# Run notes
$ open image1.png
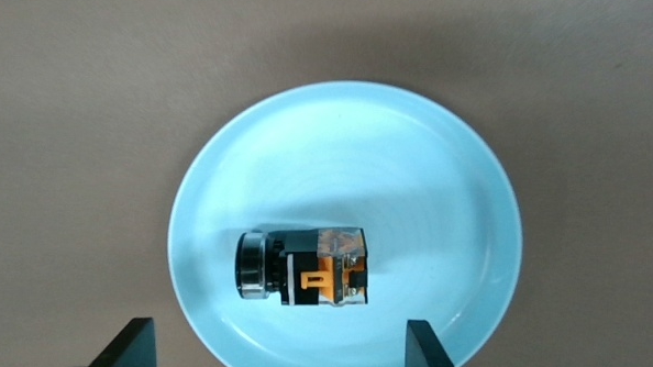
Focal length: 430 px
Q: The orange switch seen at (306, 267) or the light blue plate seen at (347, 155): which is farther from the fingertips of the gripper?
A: light blue plate
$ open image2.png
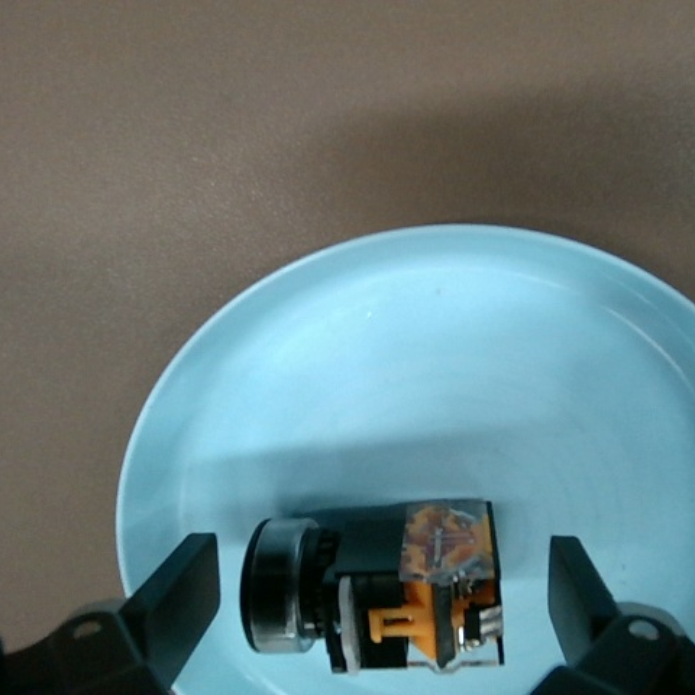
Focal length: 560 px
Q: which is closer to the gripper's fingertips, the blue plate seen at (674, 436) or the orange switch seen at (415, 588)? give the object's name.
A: orange switch
